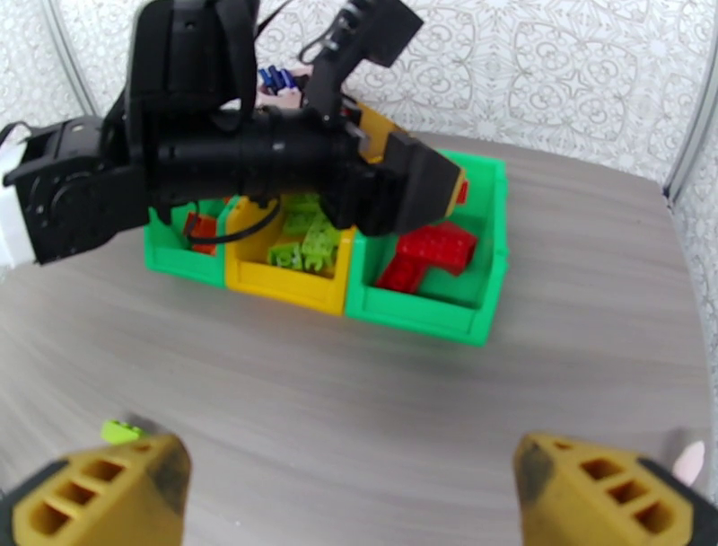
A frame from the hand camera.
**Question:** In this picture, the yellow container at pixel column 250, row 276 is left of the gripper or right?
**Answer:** Going by the photo, left.

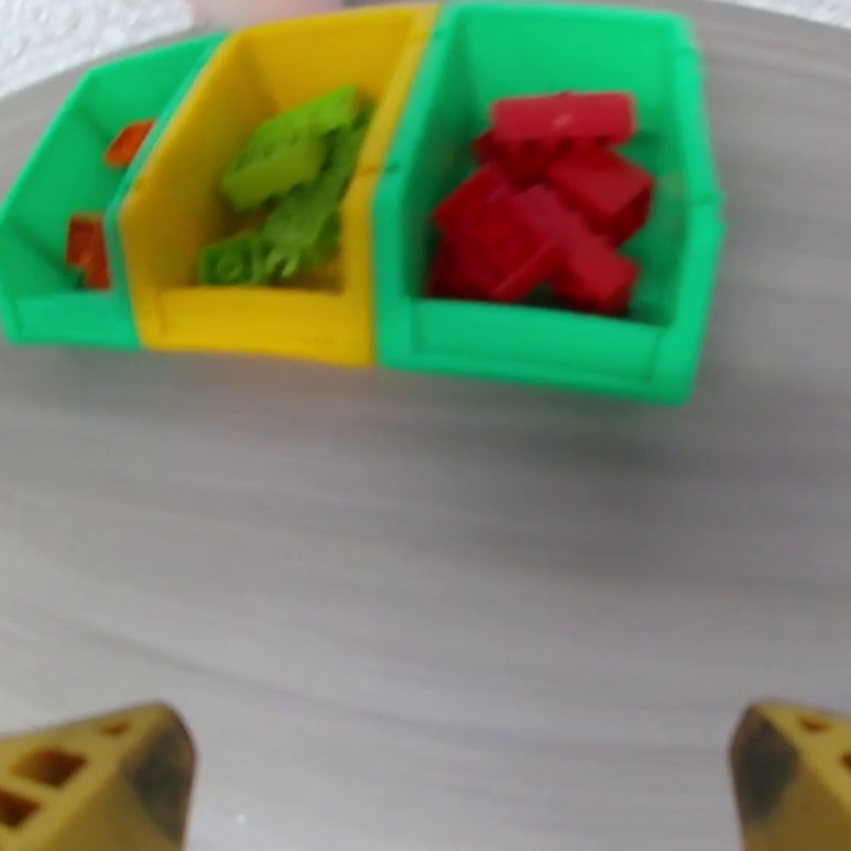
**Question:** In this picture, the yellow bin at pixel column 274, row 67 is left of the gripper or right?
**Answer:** Going by the photo, left.

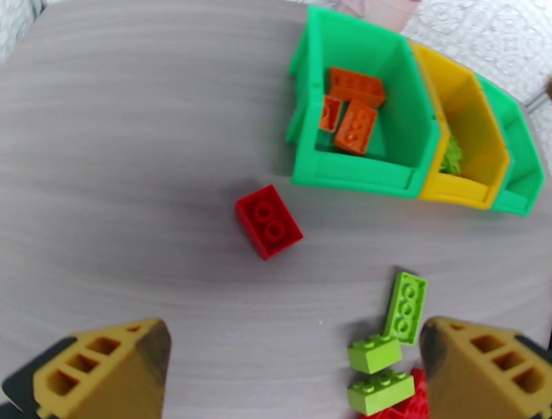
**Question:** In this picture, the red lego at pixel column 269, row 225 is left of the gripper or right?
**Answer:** Going by the photo, left.

